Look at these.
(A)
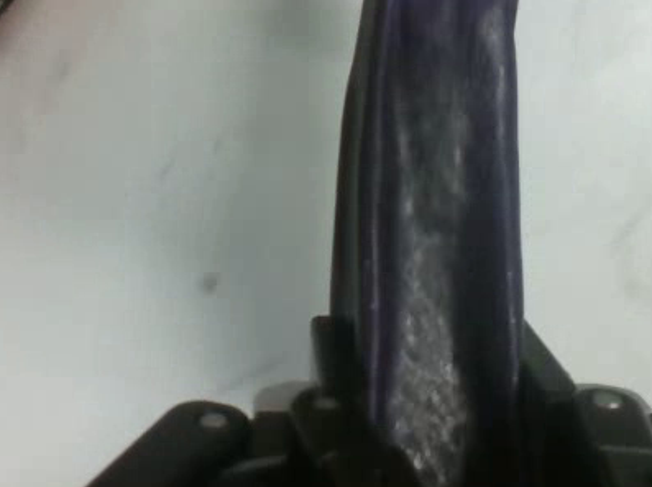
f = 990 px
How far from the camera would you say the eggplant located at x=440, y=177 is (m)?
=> about 0.164 meters
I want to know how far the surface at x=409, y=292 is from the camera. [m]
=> about 0.161 meters
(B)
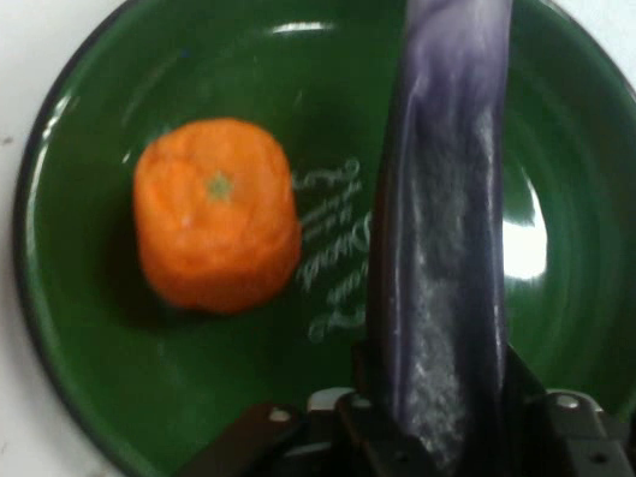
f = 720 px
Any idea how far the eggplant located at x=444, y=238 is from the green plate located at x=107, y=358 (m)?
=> about 0.130 meters
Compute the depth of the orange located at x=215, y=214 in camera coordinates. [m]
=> about 0.218 meters
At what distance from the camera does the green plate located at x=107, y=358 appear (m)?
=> about 0.240 meters
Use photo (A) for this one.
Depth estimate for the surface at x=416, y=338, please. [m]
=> about 0.160 meters
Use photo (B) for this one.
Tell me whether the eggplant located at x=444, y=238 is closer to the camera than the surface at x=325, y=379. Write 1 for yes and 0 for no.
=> 1
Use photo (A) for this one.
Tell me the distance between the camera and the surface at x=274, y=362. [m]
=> about 0.258 meters
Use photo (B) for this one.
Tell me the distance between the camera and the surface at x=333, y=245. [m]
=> about 0.264 meters
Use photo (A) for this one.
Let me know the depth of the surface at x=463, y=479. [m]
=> about 0.156 meters
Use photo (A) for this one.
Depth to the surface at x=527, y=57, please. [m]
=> about 0.267 meters
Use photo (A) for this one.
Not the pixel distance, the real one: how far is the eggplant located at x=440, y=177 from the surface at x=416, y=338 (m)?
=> about 0.027 meters
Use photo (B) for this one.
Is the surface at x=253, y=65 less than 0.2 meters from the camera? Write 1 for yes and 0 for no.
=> 0
